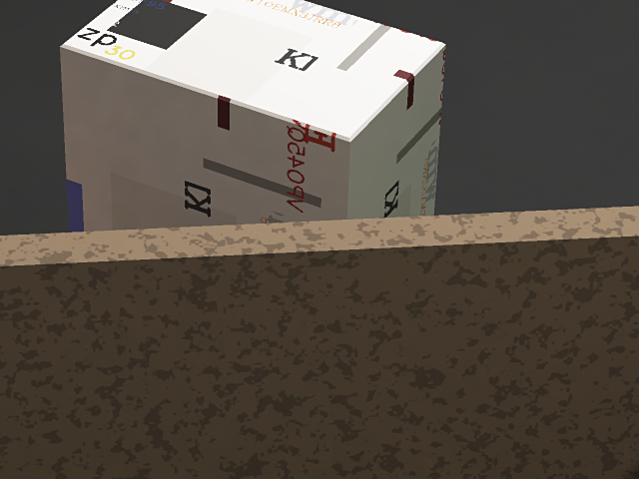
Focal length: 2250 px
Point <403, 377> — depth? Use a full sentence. The image puts point <403, 377> at a depth of 0.522 m.
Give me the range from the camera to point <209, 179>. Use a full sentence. The distance between the camera and point <209, 179> comes out to 0.644 m.
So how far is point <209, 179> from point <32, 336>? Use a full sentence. A string stretched from point <209, 179> to point <32, 336> would measure 0.151 m.
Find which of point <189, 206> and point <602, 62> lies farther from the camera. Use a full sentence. Given point <189, 206> and point <602, 62>, the farther one from the lens is point <602, 62>.
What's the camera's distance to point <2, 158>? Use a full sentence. Point <2, 158> is at a depth of 0.908 m.
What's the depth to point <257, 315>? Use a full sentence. From the look of it, point <257, 315> is 0.506 m from the camera.
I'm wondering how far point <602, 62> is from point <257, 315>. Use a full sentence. distance from point <257, 315> to point <602, 62> is roughly 0.501 m
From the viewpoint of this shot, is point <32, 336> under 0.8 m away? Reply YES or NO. YES
